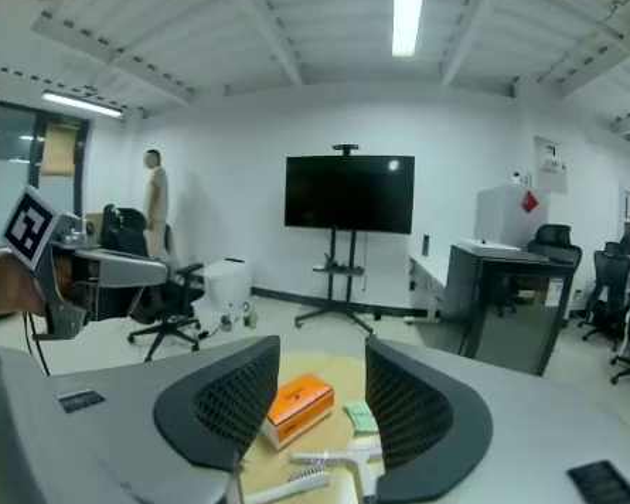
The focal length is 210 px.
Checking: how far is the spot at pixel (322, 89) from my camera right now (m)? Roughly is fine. about 3.37 m
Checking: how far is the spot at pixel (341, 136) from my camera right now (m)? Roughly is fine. about 3.42 m
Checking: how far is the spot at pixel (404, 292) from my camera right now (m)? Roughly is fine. about 3.55 m
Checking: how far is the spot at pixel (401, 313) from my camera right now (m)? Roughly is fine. about 3.58 m
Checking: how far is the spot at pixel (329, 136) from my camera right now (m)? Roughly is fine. about 3.47 m
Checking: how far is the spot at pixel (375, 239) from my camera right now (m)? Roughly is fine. about 3.53 m
